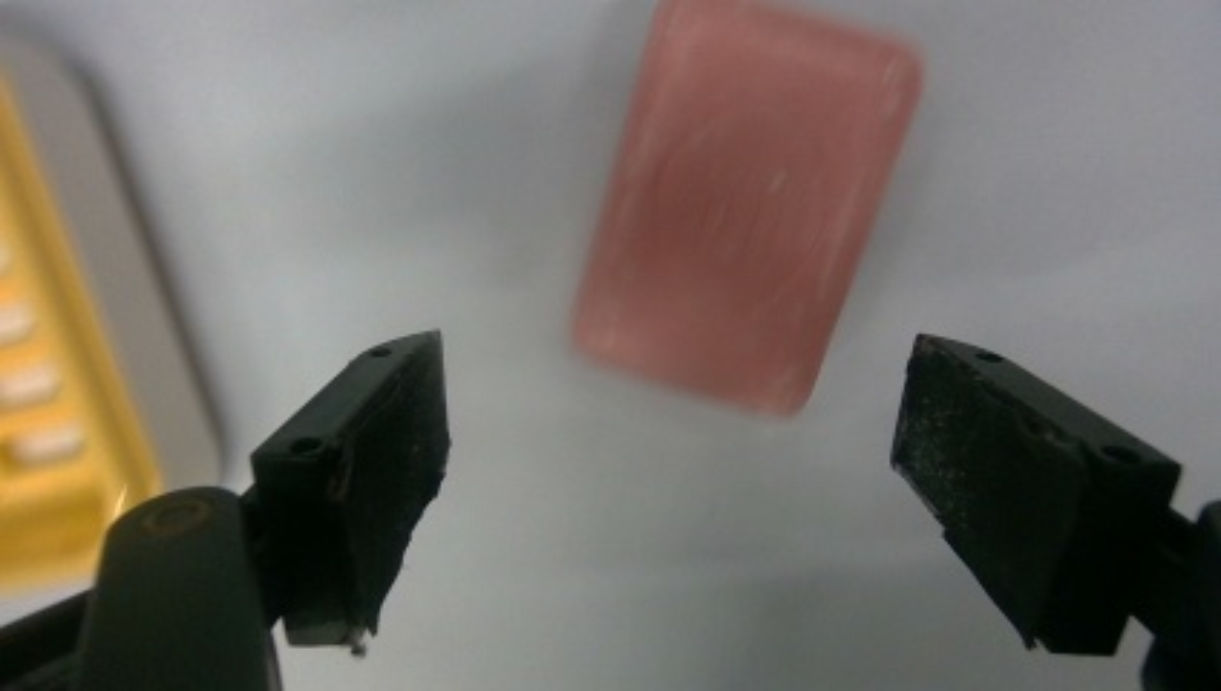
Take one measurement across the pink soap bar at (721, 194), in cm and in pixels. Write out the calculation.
Physical size ≈ 5.0 cm
Opposite edges: (616, 164), (868, 236)
Size in pixels = √((868 − 616)² + (236 − 164)²) = 262 px
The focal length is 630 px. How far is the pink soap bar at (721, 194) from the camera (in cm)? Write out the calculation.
Depth = focal length × physical size ÷ size in pixels = 630 × 5.0 ÷ 262 = 12.0 cm
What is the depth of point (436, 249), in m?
0.158
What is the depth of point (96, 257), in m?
0.142
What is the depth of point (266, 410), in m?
0.173
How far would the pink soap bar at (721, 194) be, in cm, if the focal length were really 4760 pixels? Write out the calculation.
Depth = focal length × physical size ÷ size in pixels = 4760 × 5.0 ÷ 262 = 90.8 cm
